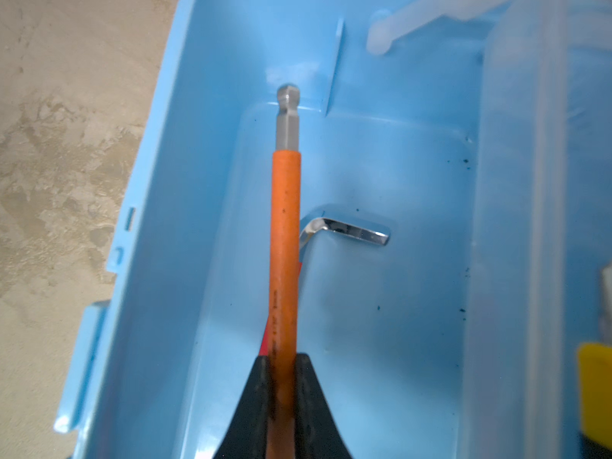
Distance of the orange hex key at column 285, row 238 from the lens? About 8.8 cm
Find the depth of the surface at column 357, row 224. About 15.0 cm
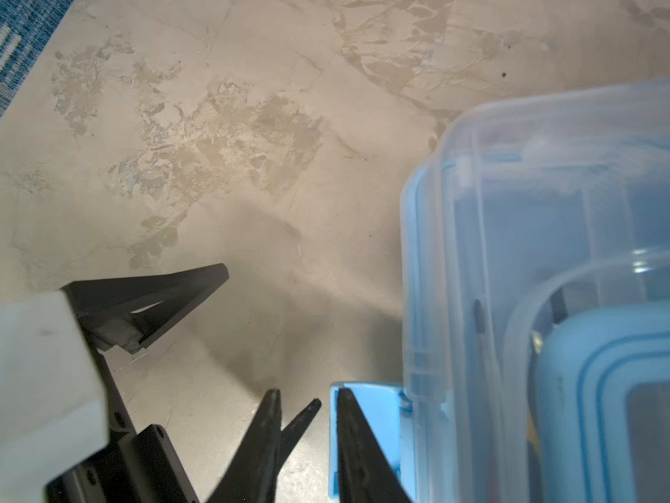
Distance of the surface at column 161, row 131 from the lens? About 28.1 cm
Find the depth of the surface at column 52, row 93. About 32.5 cm
